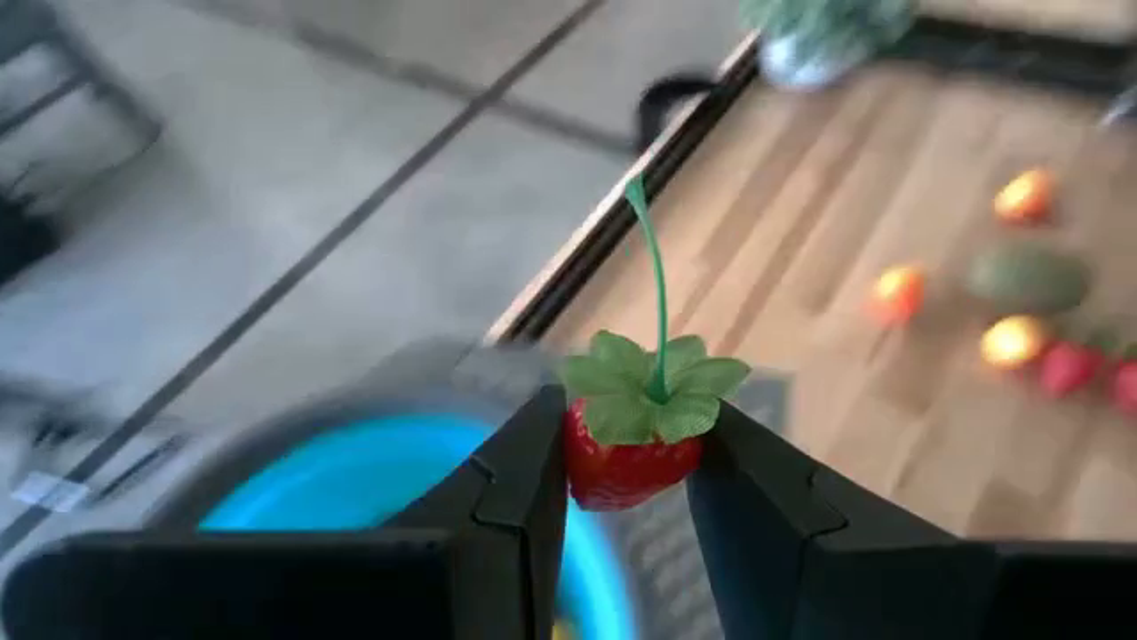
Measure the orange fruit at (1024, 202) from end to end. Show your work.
True size ≈ 3.9 cm
Endpoints: (1024, 173), (1024, 223)
Size in pixels = 223 − 173 = 50 px
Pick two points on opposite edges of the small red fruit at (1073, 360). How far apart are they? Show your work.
True size ≈ 3.0 cm
Endpoints: (1073, 344), (1073, 390)
Size in pixels = 390 − 344 = 46 px
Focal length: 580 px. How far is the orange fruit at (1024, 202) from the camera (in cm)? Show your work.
Depth = focal length × true size / size in pixels = 580 × 3.9 / 50 = 45.2 cm
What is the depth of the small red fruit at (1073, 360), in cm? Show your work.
Depth = focal length × true size / size in pixels = 580 × 3.0 / 46 = 37.8 cm
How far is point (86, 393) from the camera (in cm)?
166.3
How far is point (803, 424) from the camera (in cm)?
40.4
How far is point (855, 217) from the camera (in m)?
0.494
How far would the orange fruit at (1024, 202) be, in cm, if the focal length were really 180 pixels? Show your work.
Depth = focal length × true size / size in pixels = 180 × 3.9 / 50 = 14.0 cm
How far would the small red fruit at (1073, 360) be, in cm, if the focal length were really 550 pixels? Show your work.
Depth = focal length × true size / size in pixels = 550 × 3.0 / 46 = 35.9 cm
